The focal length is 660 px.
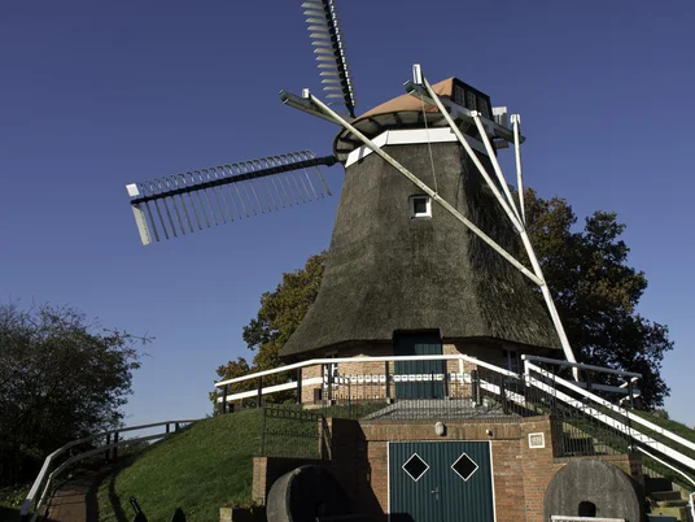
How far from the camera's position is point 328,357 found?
17790mm

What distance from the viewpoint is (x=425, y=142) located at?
20.1 m

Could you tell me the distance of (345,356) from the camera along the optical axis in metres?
17.1

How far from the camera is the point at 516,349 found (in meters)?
17.4

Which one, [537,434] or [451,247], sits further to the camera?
[451,247]

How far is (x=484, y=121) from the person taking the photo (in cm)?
2011

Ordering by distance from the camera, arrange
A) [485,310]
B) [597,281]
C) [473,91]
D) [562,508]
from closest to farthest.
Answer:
[562,508] → [485,310] → [473,91] → [597,281]

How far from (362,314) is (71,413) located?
349 inches

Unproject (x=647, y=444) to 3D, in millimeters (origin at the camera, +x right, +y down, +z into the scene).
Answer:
(5633, 3442, 12381)

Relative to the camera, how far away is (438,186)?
1937 centimetres

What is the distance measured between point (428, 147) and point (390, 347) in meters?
6.66

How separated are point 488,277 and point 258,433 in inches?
287

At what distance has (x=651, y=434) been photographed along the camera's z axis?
15077 mm

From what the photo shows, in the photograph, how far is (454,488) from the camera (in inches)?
491

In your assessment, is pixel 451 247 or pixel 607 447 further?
pixel 451 247

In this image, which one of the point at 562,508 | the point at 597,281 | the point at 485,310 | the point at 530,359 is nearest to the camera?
the point at 562,508

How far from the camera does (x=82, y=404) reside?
19.2 m

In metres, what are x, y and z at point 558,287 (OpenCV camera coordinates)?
(8.50, 1.07, 26.63)

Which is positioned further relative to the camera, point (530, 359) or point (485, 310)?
point (485, 310)

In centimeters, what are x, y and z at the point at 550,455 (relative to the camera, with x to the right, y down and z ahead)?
(356, 340, 1160)

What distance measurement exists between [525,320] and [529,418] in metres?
5.43

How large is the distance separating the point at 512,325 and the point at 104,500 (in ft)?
33.3

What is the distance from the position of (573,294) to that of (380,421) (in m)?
16.3
